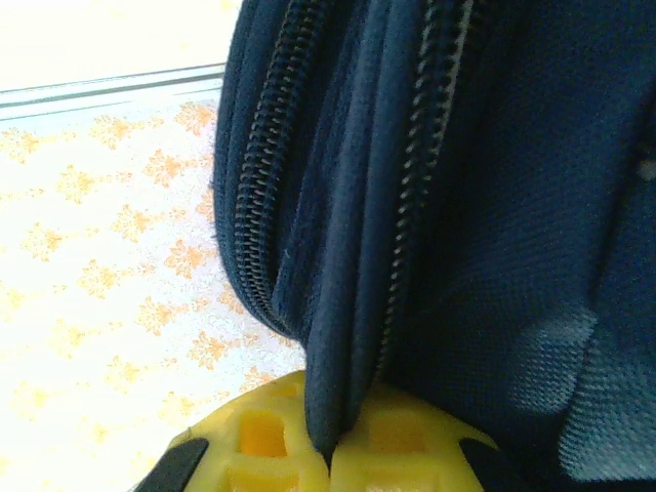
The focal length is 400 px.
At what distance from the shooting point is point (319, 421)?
0.07 metres

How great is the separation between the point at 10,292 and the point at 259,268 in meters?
0.63

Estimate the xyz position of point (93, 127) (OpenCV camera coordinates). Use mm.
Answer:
(-352, -170, 586)

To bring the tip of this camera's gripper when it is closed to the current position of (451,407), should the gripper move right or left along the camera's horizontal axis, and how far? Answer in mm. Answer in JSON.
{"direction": "right", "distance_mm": 22}

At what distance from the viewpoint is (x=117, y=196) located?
1.932ft

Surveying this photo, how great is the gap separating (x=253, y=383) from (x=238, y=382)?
2.3 cm

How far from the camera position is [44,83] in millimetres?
551

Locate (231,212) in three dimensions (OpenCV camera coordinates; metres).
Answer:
(-0.021, -0.006, 0.084)

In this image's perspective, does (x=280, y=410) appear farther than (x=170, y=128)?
No

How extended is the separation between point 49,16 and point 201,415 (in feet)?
1.78

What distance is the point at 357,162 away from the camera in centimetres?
6.1

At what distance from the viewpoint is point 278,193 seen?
3.19 inches

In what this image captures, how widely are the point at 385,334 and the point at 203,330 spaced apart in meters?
0.59

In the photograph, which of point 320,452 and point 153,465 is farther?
point 153,465

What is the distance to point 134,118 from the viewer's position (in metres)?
0.60

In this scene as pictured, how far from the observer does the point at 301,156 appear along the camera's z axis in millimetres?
79

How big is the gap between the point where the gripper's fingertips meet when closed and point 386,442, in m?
0.03

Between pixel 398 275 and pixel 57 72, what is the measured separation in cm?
65.0

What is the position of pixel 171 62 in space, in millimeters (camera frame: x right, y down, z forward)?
(-232, -262, 576)

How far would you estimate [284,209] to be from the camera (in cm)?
8.2

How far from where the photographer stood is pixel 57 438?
1.803ft

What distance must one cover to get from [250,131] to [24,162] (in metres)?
0.65

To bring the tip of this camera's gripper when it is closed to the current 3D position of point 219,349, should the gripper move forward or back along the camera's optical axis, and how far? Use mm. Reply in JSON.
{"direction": "forward", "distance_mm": 514}

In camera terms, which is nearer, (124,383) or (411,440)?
(411,440)

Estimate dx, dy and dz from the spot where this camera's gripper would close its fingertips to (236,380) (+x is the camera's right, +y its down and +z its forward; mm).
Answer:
(-147, 176, 517)
